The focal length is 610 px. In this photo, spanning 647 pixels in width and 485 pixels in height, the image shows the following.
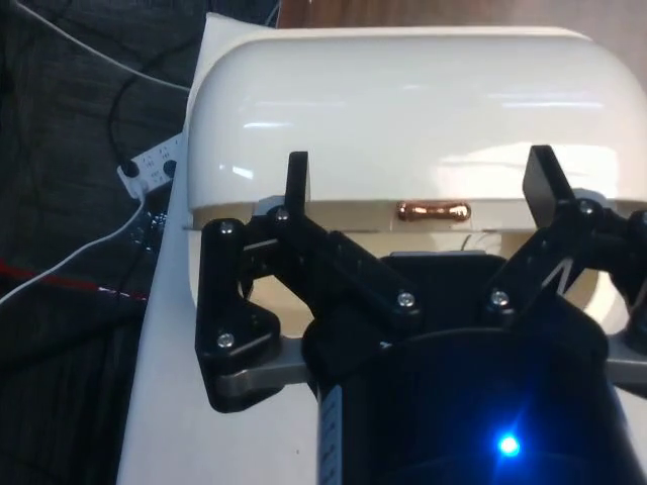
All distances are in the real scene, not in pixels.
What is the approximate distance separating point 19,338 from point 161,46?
30.05 inches

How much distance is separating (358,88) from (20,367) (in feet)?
2.423

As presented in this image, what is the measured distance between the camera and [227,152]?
383 mm

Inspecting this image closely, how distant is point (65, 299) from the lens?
1466mm

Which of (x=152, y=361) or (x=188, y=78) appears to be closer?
(x=152, y=361)

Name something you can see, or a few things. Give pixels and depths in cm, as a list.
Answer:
- copper handle (432, 212): 36.1 cm
- power strip (153, 172): 141.3 cm

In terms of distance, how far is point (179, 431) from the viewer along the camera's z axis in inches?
25.45

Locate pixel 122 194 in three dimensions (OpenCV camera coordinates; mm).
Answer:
(-474, -138, 1445)

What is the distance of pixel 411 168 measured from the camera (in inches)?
14.61

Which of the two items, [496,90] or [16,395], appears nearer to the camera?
[496,90]

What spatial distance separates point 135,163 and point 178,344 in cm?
87.4

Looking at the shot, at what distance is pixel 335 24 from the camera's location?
63.2cm

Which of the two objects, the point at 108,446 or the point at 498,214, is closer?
the point at 498,214

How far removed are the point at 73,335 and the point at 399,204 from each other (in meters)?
0.827

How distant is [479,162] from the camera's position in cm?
37.2

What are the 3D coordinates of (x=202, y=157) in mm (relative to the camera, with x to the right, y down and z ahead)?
(-78, -61, 390)

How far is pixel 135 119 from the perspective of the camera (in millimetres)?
1436

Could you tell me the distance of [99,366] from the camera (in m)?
1.456
